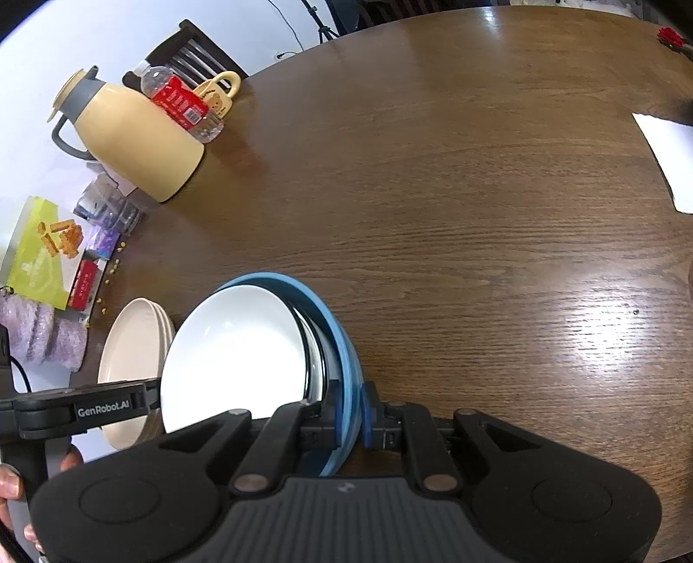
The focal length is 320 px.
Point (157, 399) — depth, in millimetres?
roughly 165 mm

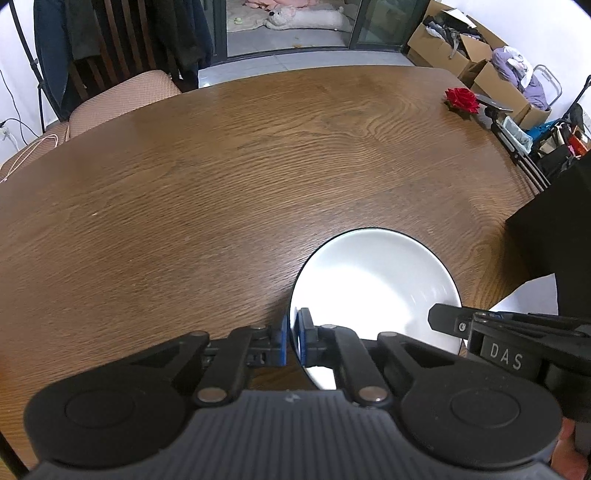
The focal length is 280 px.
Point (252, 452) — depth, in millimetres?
roughly 41 mm

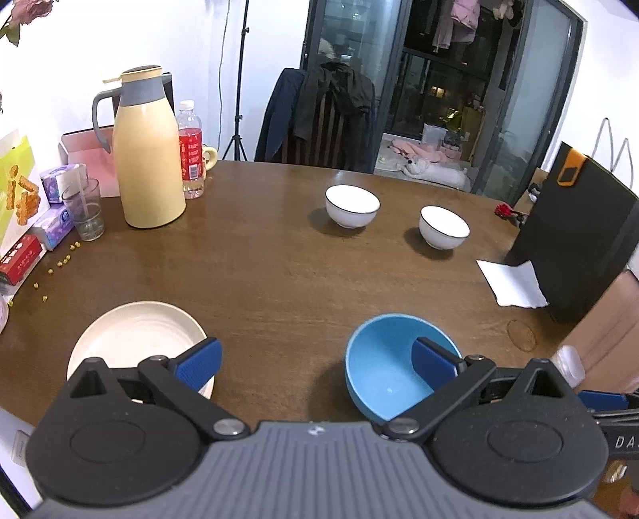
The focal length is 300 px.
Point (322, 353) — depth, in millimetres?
roughly 397 mm

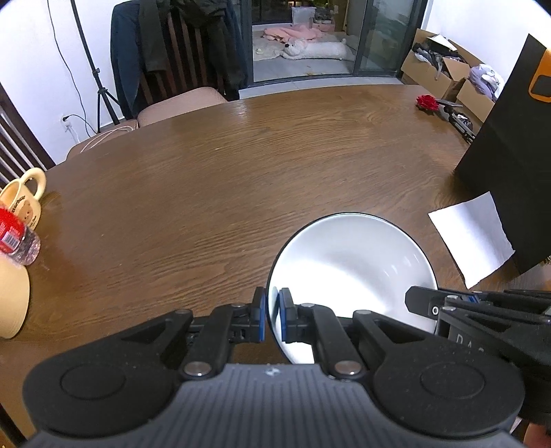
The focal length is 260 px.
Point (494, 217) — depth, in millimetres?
roughly 341 mm

